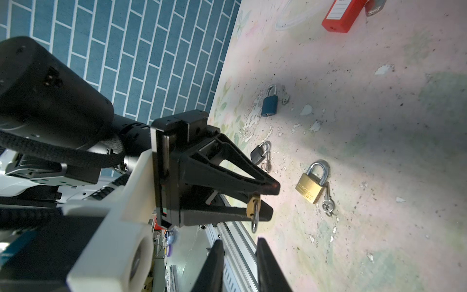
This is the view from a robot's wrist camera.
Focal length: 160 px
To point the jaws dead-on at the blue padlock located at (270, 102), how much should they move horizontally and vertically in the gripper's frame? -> Right: 7.1 centimetres, up: 2.1 centimetres.
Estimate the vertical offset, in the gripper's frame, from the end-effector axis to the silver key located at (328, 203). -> Down: 6.3 centimetres.
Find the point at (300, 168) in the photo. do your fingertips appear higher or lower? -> Lower.
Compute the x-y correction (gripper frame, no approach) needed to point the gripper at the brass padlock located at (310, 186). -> Right: 10.5 centimetres, down: 5.5 centimetres.
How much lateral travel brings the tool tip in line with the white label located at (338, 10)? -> Right: 14.6 centimetres.
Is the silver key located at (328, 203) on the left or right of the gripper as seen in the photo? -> Right.
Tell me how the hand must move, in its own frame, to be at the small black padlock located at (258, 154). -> Right: 4.8 centimetres, down: 6.9 centimetres, forward: 24.0 centimetres.
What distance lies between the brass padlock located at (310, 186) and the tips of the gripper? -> Approximately 17.2 centimetres.
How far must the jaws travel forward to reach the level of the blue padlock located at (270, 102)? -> Approximately 28.3 centimetres.
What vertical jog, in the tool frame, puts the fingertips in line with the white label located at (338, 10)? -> Up: 15.2 centimetres.
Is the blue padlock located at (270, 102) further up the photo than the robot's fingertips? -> Yes.
